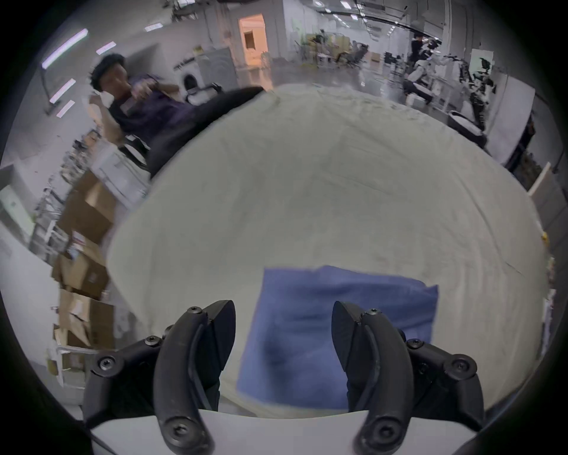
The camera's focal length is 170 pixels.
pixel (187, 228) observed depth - 10.4 inches
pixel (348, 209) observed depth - 9.6 inches
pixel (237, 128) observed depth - 16.8 inches
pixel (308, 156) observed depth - 12.5 inches
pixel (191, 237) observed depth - 10.0 inches
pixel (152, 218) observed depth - 11.4 inches
